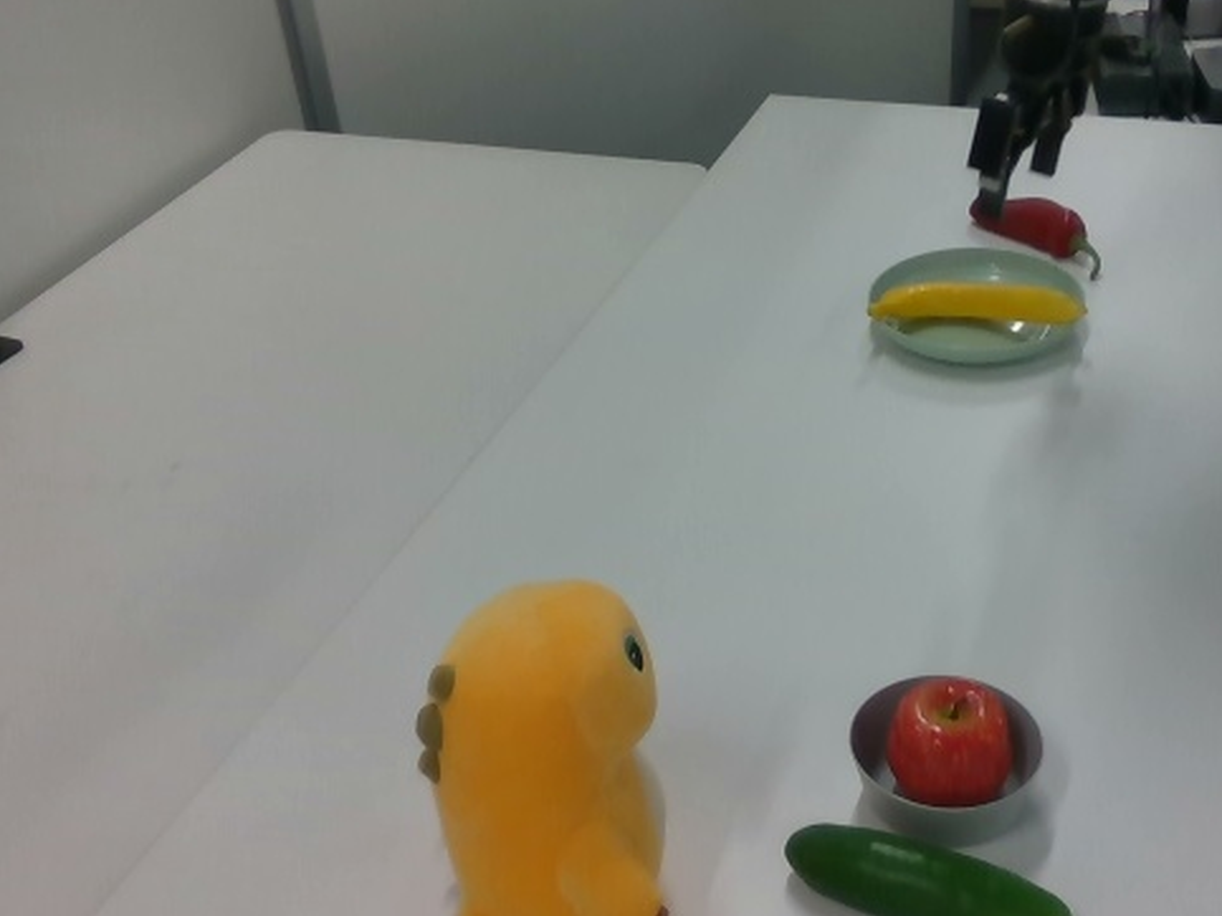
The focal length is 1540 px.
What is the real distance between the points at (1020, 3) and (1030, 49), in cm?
3.7
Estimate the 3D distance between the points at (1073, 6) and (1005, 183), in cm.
14.5
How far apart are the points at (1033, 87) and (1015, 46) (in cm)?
3.4
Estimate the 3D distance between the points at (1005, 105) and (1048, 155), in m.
0.14
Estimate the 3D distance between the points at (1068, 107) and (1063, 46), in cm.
9.1
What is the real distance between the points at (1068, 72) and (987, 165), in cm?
8.9
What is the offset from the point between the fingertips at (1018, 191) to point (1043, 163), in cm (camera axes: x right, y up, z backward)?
2.6, 2.8, -2.2
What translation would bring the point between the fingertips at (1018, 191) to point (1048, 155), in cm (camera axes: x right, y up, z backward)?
2.9, 3.3, -1.5
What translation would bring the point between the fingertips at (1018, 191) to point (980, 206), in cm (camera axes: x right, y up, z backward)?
-3.8, -2.0, 3.7
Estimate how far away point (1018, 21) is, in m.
1.15
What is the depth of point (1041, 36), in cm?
114.6
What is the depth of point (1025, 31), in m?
1.15
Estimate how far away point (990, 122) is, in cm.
117.1
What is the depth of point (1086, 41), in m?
1.15
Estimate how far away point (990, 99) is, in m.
1.17
